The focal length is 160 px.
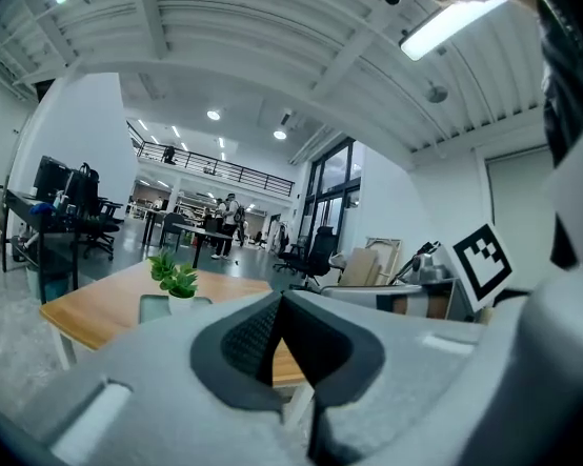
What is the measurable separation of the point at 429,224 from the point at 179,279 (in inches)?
112.23

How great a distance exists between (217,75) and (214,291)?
2043 mm

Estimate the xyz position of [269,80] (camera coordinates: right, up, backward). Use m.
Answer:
(-0.209, 1.602, -1.226)

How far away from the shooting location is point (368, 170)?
323.3 cm

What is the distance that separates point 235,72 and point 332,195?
14.433ft

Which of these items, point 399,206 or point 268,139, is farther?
point 268,139

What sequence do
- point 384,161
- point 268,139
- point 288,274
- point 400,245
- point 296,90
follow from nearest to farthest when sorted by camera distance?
point 296,90 < point 400,245 < point 384,161 < point 288,274 < point 268,139

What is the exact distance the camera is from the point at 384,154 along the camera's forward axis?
2.042m

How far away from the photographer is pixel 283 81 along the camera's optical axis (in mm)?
1271

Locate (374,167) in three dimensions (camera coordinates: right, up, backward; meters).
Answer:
(1.825, 1.390, -3.091)

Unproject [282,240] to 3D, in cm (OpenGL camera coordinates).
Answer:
(-24.8, -20.9, -442.9)

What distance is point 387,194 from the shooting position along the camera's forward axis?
8.952ft

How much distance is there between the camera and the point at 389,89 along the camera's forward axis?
45.72 inches

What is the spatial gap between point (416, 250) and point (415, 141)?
165.5cm

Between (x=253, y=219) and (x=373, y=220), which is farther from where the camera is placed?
(x=253, y=219)

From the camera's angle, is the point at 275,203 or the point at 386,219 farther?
the point at 275,203

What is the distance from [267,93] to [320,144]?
4676mm

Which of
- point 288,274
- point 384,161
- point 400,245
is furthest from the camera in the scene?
point 288,274

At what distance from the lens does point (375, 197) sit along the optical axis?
300.2cm

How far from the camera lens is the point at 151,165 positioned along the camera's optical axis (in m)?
4.630

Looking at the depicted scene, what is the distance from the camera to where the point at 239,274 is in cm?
292.7

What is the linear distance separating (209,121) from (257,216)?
15.592 ft

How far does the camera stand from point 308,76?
1.241m
